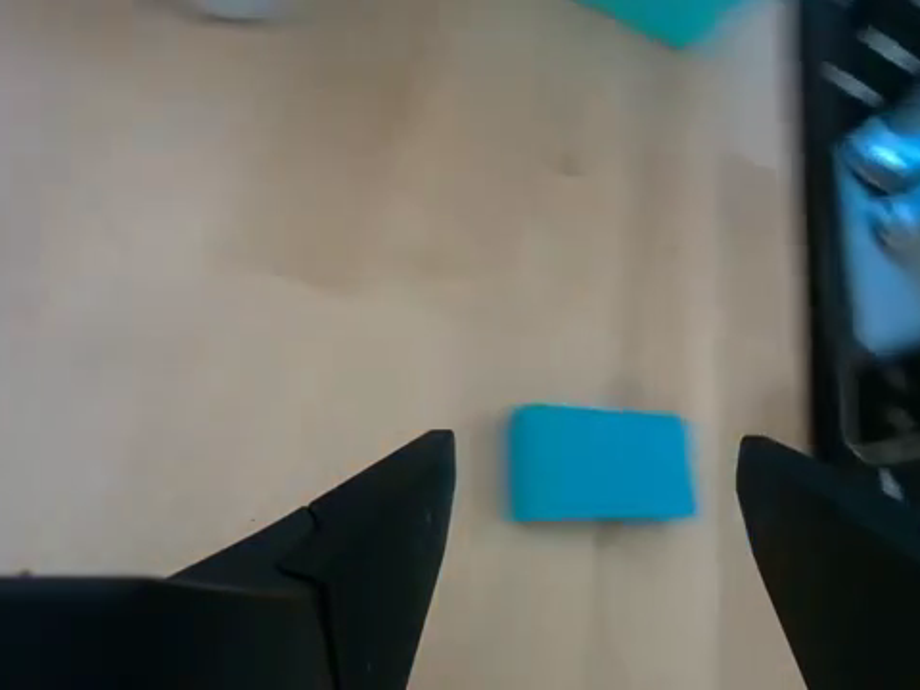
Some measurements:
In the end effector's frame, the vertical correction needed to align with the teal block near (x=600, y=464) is 1.9 in down.
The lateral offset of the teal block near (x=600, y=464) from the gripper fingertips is 0.4 in to the right.
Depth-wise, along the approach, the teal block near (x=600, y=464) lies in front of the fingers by 3.1 in.
